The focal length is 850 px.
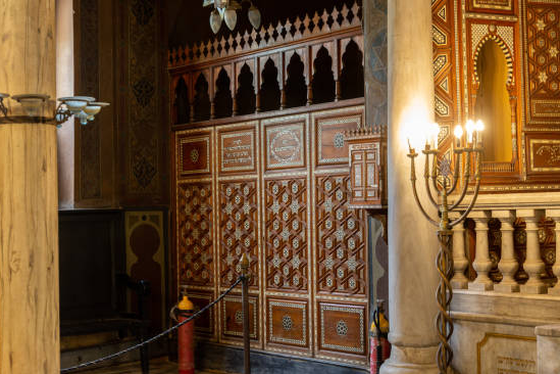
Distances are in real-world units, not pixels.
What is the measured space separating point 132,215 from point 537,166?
444 centimetres

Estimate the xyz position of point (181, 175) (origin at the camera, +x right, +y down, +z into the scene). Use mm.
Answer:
(-1138, -135, 9753)

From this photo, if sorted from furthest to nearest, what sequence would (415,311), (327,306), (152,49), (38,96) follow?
1. (152,49)
2. (327,306)
3. (415,311)
4. (38,96)

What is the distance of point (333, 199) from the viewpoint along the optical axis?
8.15 metres

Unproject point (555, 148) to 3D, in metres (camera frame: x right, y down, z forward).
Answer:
(2.48, -0.34, 7.63)

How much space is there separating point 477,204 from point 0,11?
3595mm

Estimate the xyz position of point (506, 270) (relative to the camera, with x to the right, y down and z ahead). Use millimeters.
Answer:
(1637, 601, 6142)

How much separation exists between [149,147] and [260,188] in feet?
5.40

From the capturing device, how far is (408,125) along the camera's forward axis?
6342mm

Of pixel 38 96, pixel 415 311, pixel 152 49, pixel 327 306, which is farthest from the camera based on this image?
pixel 152 49

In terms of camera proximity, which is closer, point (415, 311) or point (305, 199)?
point (415, 311)

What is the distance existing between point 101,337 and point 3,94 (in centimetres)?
531

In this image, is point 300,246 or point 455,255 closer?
point 455,255

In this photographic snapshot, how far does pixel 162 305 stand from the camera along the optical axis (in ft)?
31.7

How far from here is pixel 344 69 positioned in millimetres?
9717

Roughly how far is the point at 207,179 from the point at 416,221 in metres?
3.65

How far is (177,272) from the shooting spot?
9.72m

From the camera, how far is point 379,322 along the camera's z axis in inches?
277

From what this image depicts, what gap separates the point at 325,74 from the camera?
9865 mm

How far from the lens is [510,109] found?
25.2ft

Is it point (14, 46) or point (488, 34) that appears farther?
point (488, 34)

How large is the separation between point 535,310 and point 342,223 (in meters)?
2.52

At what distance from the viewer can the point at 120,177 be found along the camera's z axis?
9.49m
